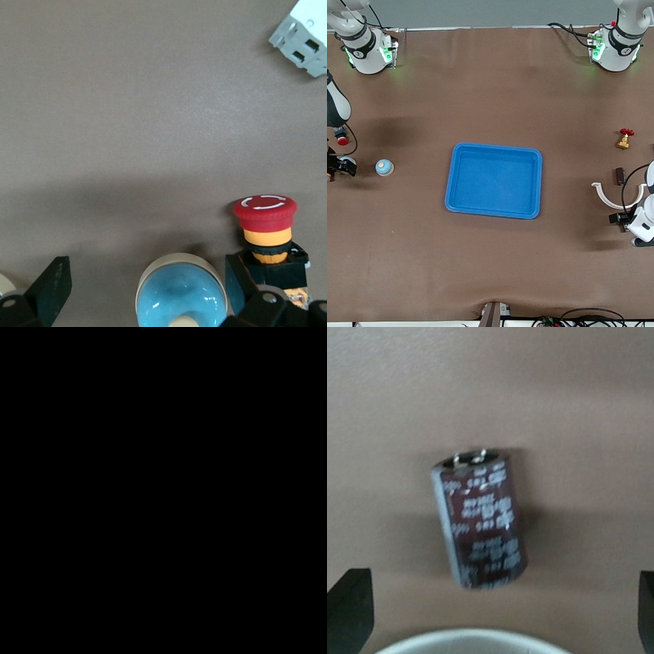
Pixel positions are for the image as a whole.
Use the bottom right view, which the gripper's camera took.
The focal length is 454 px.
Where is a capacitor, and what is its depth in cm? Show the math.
Position in the image: (480, 520)
Edges: (468, 451), (490, 588)
Size in pixels = sqrt((490 - 468)**2 + (588 - 451)**2) = 139 px
Real size ~ 5.3 cm
Distance = focal length * real size / size in pixels = 454 * 5.3 / 139 = 17.3 cm
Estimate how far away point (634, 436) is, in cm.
18.1
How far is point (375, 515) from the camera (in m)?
0.190
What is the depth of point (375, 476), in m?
0.187
